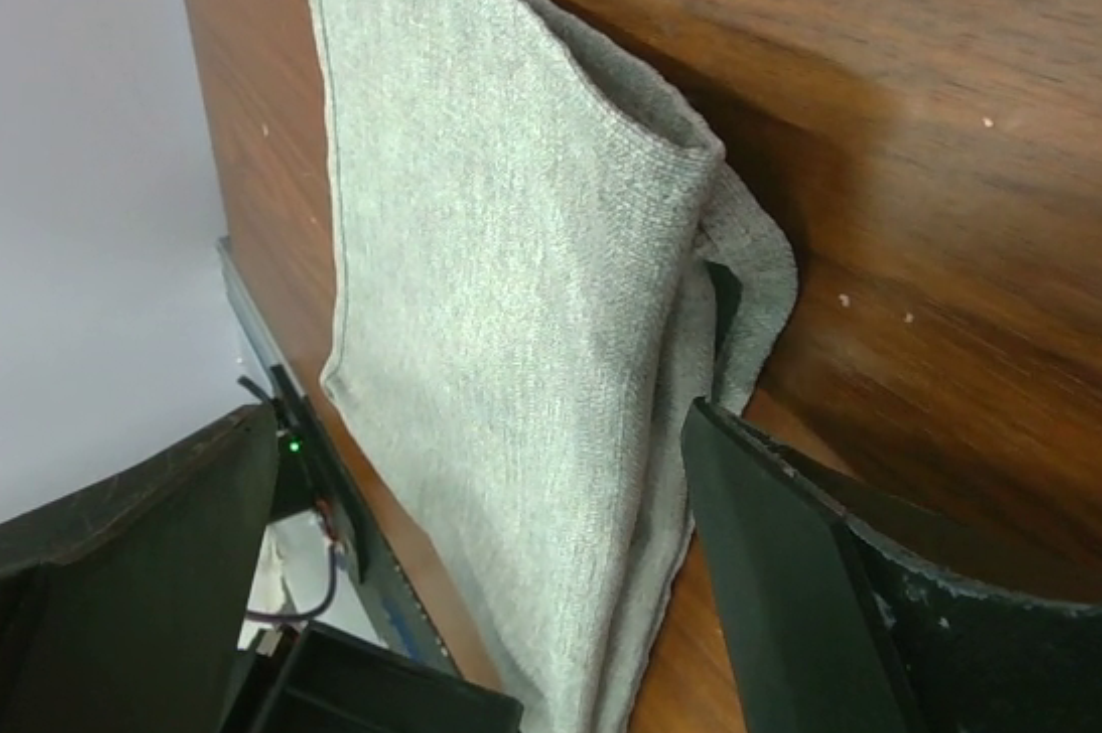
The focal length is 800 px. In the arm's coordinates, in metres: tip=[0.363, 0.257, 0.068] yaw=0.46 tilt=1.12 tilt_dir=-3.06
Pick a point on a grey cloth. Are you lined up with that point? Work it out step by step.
Grey cloth: at (534, 115)
Spot straight below the gripper: (602, 376)
Error right in the image ≈ -0.056 m
Error up in the image ≈ 0.036 m
Image right, in the arm's axes = (cos(yaw), sin(yaw)) = (cos(0.46), sin(0.46)) = (0.896, 0.444)
Image up, in the arm's axes = (-sin(yaw), cos(yaw)) = (-0.444, 0.896)
Move = error right × image right + error up × image up = -0.056 × (0.896, 0.444) + 0.036 × (-0.444, 0.896) = (-0.066, 0.007) m
Target = tip + move = (0.363, 0.257) + (-0.066, 0.007) = (0.297, 0.264) m
Distance to move = √((-0.066)² + 0.007²) = 0.066 m
Lined up (within 0.02 m)? 0.066 ≥ 0.02, so no
